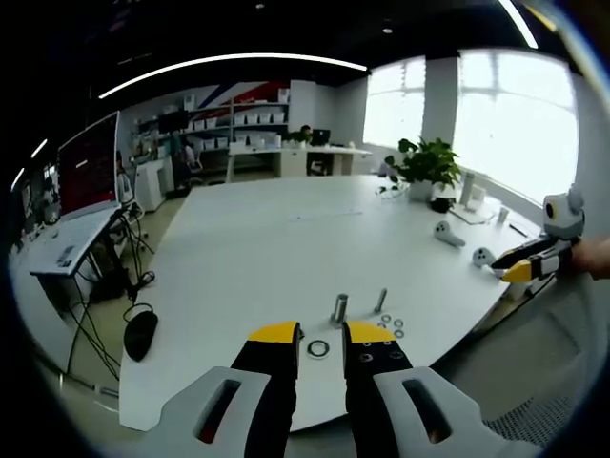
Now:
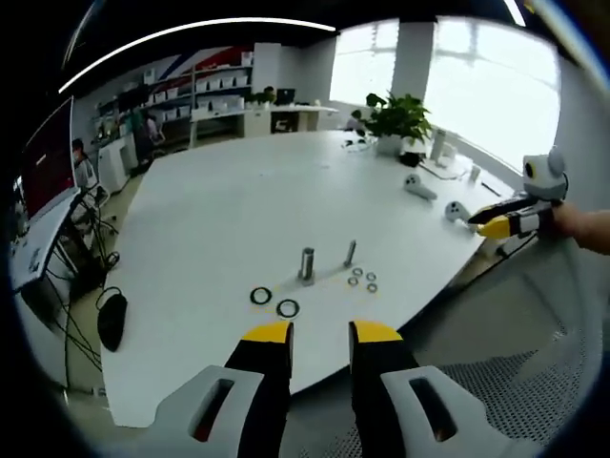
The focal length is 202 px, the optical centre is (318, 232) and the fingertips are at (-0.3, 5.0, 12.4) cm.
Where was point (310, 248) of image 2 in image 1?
[344, 294]
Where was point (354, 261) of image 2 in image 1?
[383, 308]
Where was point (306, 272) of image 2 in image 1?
[338, 316]
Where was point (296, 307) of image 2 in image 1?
[326, 348]
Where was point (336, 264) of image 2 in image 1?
[367, 310]
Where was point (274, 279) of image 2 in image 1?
[307, 319]
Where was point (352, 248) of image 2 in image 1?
[382, 295]
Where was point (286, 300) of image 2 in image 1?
[317, 340]
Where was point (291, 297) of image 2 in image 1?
[322, 338]
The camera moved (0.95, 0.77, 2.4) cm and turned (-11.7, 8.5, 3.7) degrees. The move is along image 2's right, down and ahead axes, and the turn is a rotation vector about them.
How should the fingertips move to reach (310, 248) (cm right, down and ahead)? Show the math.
Match in image 1: (344, 294)
Lens distortion: small
With the camera's turn undone = (344, 294) rotated by (11.7, -8.5, -3.7) degrees = (316, 250)
Shift in x = 316 − 310 = 6 px, too small to triangulate
Estimated depth ≈ 29.9 cm
Right of the camera = (x − centre x) × depth / focal length = (310 − 318) × 29.9 / 202 = -1.2 cm
Down from the camera = (y − centre y) × depth / focal length = (248 − 232) × 29.9 / 202 = 2.4 cm
Offset = (right, down, depth) − fingertips = (-1.2, 2.4, 29.9) − (-0.3, 5.0, 12.4) = (-0.9, -2.6, 17.5) cm
Would closing now pinch that exact spot? no
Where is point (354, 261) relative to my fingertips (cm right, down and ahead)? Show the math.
Match in image 1: (383, 308)
Lens distortion: small
With the camera's turn undone = (383, 308) rotated by (11.7, -8.5, -3.7) degrees = (352, 259)
Shift in x = 352 − 354 = -2 px, too small to triangulate
Estimated depth ≈ 37.7 cm
Right of the camera = (x − centre x) × depth / focal length = (354 − 318) × 37.7 / 202 = 6.7 cm
Down from the camera = (y − centre y) × depth / focal length = (261 − 232) × 37.7 / 202 = 5.4 cm
Offset = (right, down, depth) − fingertips = (6.7, 5.4, 37.7) − (-0.3, 5.0, 12.4) = (7.0, 0.4, 25.3) cm
Would closing now pinch that exact spot? no
